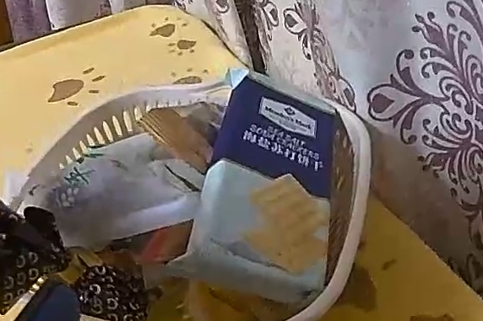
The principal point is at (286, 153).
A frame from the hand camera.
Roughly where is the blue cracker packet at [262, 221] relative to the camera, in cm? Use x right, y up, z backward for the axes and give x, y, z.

[-0.8, -3.1, -19.9]

